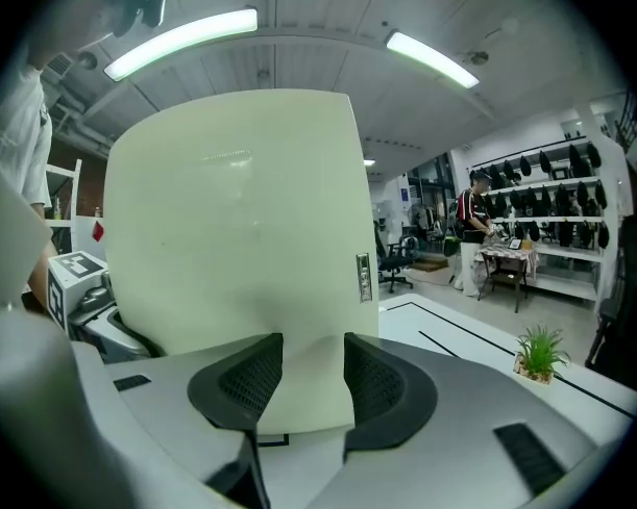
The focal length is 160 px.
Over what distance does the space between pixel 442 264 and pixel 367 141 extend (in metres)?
3.185

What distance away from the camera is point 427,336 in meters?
0.236

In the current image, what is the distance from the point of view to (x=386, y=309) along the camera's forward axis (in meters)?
0.363

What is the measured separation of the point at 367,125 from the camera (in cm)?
228.9

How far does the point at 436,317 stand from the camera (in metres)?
0.282

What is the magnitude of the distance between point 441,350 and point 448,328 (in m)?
0.069

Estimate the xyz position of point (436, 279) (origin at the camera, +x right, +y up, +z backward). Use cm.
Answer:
(218.5, -45.7, -253.4)

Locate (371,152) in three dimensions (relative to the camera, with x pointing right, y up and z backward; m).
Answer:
(1.251, 2.384, -3.231)

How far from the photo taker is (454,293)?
189.9cm

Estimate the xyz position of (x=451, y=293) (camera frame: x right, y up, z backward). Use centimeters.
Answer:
(197.5, -56.2, -191.0)

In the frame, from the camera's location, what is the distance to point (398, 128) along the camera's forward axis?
2.331 metres

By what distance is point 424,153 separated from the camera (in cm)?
304.3

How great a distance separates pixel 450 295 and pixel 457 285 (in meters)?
0.245

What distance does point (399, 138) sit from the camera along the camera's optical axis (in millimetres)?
2656

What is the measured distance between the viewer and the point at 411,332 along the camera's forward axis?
26.0 centimetres

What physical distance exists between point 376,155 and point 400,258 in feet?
8.753

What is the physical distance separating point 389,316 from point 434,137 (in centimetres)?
405.4
